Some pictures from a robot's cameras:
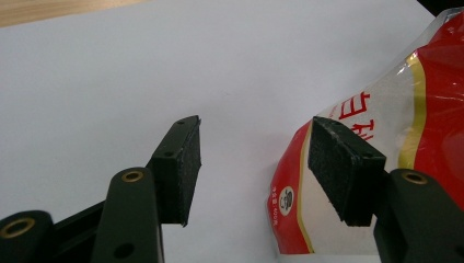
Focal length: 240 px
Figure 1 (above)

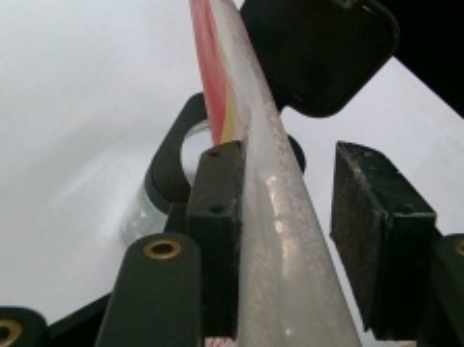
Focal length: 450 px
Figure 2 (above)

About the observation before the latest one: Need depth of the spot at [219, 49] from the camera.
291 mm.

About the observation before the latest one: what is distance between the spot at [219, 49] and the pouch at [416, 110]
221 mm.

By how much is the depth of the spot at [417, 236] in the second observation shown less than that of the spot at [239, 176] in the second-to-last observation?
148 mm.

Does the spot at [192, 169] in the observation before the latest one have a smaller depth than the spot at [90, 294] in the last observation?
Yes.

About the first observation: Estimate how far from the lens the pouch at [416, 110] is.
122 mm.

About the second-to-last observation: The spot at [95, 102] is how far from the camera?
221 mm.

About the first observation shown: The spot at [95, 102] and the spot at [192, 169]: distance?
179 mm.

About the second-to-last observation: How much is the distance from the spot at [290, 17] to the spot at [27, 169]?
364 mm.

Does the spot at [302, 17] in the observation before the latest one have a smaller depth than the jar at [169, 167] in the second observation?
No.

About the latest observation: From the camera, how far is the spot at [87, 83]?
312 mm.

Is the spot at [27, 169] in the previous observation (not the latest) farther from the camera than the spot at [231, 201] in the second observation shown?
Yes.

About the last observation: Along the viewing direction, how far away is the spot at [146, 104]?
323 mm.

